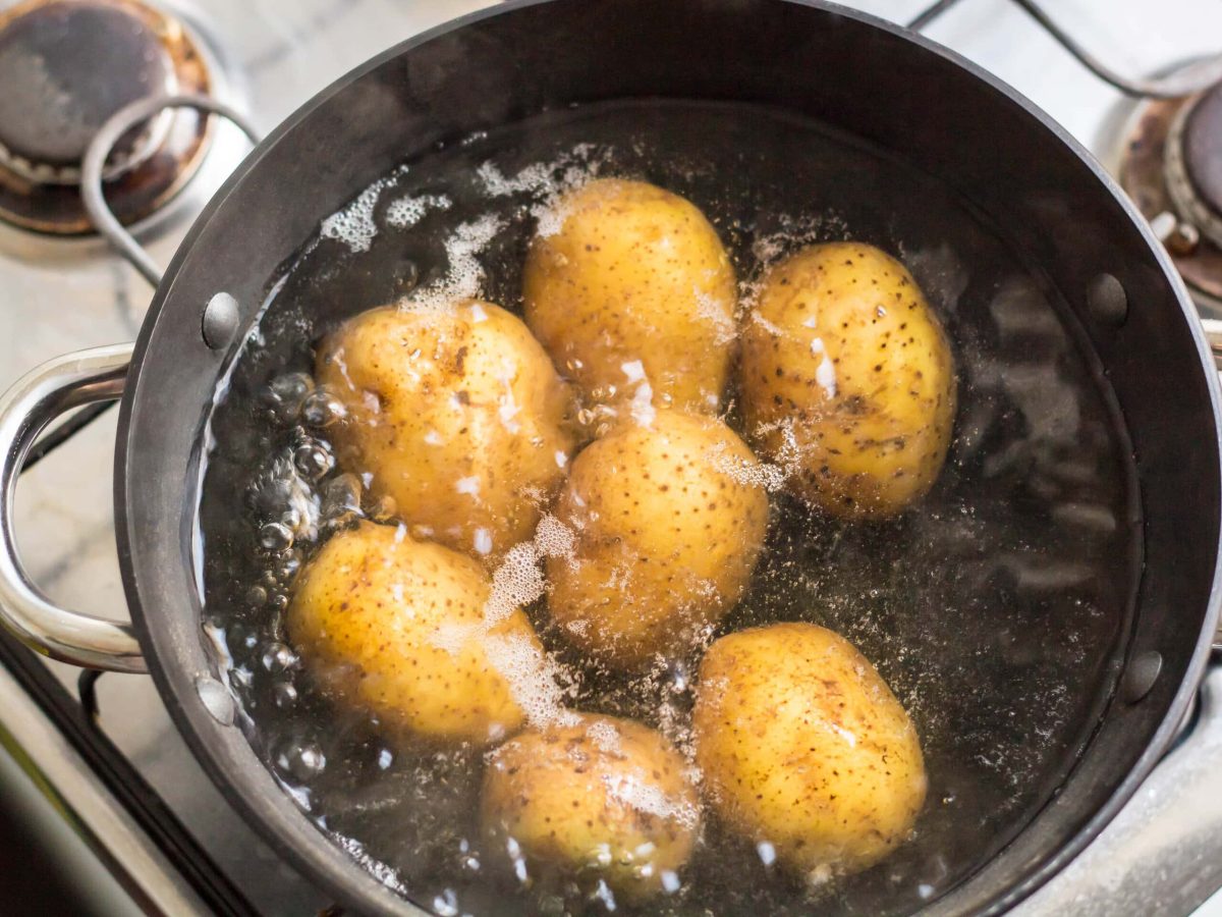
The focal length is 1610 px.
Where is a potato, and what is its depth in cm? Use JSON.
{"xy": [847, 379], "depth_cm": 41.5}
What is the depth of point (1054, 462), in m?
0.430
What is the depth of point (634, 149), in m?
0.460
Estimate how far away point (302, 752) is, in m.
0.405
